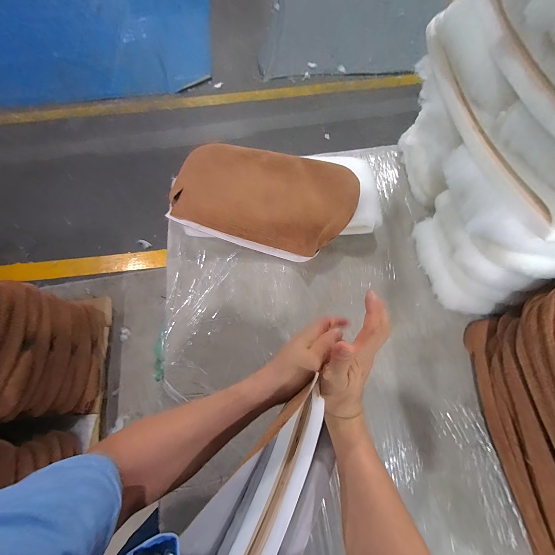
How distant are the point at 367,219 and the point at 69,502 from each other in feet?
2.112

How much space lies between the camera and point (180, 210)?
625 mm

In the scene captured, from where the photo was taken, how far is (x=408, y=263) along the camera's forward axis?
2.050ft

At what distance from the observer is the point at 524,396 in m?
0.428

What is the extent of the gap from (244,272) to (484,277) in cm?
48.0

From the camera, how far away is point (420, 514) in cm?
45.7

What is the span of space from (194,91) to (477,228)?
7.545ft

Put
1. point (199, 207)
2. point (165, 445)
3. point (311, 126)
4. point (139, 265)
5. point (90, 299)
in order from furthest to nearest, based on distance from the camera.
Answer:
point (311, 126) > point (139, 265) > point (90, 299) > point (199, 207) > point (165, 445)

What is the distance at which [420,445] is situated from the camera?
49.5 cm

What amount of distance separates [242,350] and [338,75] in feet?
7.620

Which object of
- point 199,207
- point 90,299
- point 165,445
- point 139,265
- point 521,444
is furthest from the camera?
point 139,265

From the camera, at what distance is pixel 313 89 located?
198.5 cm

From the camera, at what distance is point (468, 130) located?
44.0 centimetres

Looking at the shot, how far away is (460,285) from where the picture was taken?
20.81 inches

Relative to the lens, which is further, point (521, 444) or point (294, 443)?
point (521, 444)

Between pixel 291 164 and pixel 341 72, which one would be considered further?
pixel 341 72

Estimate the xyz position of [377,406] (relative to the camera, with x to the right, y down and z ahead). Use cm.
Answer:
(19.8, 25.6, 52.4)

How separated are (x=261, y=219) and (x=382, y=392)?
456 mm

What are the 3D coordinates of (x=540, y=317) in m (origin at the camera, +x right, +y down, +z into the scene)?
(0.404, 0.062, 0.407)

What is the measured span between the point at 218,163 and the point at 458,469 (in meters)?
0.816

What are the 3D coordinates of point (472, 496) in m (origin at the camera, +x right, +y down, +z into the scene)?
(0.344, 0.385, 0.467)

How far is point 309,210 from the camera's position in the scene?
2.033 ft

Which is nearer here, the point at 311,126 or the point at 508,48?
the point at 508,48
